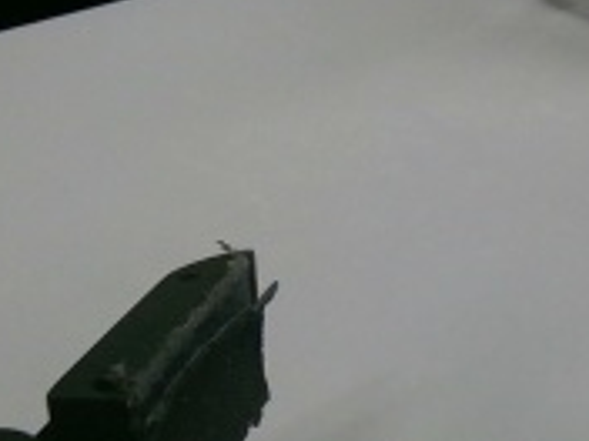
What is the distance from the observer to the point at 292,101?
0.296 meters

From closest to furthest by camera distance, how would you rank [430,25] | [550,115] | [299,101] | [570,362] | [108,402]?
[108,402]
[570,362]
[550,115]
[299,101]
[430,25]

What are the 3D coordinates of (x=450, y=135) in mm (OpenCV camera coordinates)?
(55, -31, 256)

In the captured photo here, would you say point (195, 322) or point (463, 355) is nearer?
point (195, 322)

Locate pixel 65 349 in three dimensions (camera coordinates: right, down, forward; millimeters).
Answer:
(-58, 34, 204)

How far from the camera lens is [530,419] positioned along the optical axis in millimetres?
154

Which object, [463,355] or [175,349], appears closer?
[175,349]

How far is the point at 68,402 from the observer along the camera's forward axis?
0.070m

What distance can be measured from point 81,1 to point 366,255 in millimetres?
1385

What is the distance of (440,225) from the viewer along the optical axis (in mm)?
216

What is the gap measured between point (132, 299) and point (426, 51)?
170 mm

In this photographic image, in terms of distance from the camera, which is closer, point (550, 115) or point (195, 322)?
point (195, 322)

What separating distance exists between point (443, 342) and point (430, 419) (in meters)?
0.024

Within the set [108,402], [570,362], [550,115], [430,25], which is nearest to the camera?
[108,402]

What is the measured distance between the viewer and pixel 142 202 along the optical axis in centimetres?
25.6

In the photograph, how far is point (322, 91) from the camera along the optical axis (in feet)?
0.980

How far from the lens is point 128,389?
7.0cm

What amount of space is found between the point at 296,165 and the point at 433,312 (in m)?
0.089

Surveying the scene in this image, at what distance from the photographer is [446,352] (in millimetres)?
175

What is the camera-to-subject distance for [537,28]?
0.315 metres

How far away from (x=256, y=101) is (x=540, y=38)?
0.125m

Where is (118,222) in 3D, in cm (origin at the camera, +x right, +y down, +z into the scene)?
(-5.4, 0.1, 24.9)

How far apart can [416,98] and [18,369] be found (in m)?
0.164
